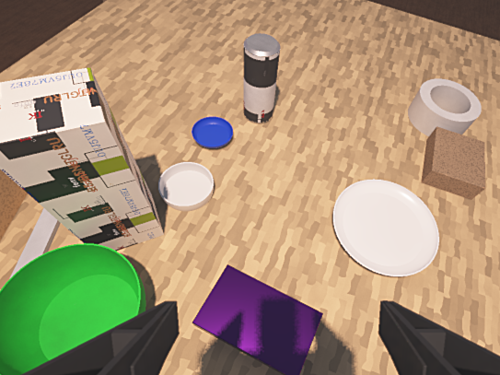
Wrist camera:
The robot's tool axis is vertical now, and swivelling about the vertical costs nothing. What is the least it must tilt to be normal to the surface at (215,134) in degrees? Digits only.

0

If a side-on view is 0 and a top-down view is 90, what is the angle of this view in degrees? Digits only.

56

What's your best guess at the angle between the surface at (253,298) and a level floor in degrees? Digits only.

0

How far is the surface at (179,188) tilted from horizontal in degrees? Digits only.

0

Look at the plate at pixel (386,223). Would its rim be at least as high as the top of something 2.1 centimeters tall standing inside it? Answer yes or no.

no

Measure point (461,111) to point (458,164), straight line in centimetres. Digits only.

15.4

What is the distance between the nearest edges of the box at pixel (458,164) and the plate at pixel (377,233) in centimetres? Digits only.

4.4

